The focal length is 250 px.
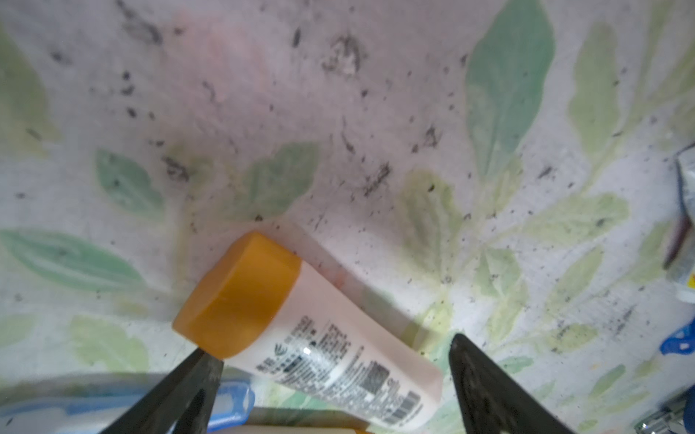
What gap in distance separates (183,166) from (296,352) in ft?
0.206

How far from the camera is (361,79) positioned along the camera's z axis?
0.229ft

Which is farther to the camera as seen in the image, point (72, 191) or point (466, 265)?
point (466, 265)

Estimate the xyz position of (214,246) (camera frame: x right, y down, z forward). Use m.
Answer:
(-0.046, 0.009, 0.083)

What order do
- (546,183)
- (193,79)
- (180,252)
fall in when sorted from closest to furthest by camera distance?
(193,79), (180,252), (546,183)

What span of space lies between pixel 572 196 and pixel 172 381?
6.45 inches

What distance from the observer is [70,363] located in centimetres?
9.2

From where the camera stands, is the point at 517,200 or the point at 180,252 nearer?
the point at 180,252

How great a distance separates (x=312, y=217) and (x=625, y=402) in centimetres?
39.2

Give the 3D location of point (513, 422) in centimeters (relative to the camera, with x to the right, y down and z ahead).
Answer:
(4.3, 5.0, 6.7)

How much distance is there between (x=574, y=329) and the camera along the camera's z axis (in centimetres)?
16.9

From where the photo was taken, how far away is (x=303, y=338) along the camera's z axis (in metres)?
0.078

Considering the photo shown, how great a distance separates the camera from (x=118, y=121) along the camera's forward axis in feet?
0.200

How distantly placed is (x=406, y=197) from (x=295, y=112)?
4.8 cm

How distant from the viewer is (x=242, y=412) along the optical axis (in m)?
0.110

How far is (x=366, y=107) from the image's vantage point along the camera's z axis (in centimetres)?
7.4

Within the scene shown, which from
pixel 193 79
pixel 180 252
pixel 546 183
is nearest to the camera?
pixel 193 79

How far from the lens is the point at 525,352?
17.0 cm

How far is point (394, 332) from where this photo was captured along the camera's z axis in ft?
0.417

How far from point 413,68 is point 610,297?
0.190m

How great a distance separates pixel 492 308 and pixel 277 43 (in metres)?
0.151

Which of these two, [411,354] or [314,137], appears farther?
[411,354]

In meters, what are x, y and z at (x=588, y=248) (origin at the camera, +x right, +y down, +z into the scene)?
(0.123, 0.015, 0.131)
